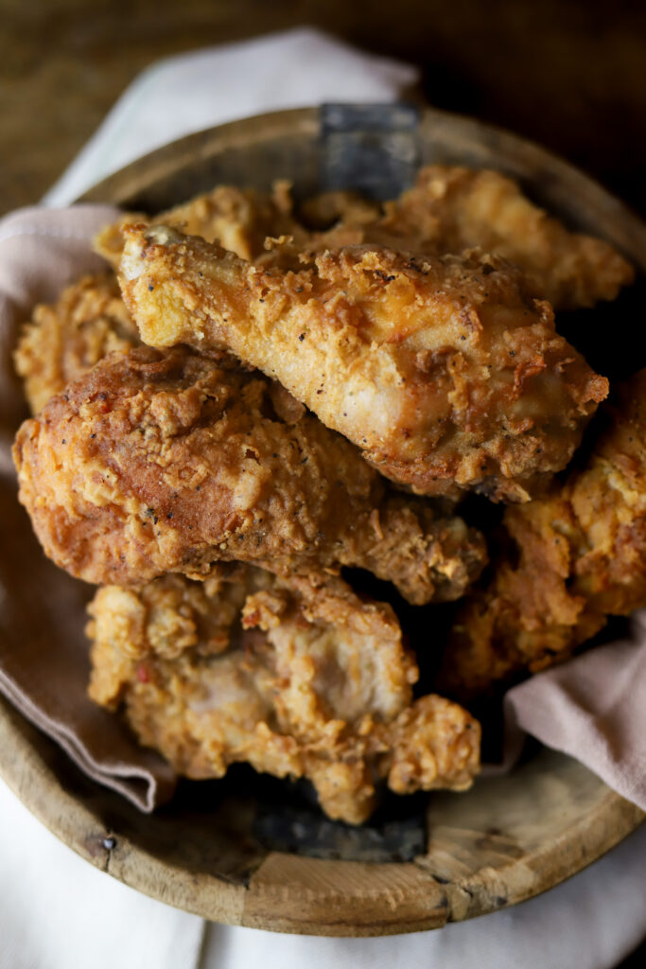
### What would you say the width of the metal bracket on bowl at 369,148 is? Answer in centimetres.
The metal bracket on bowl at 369,148 has a width of 3.3 centimeters.

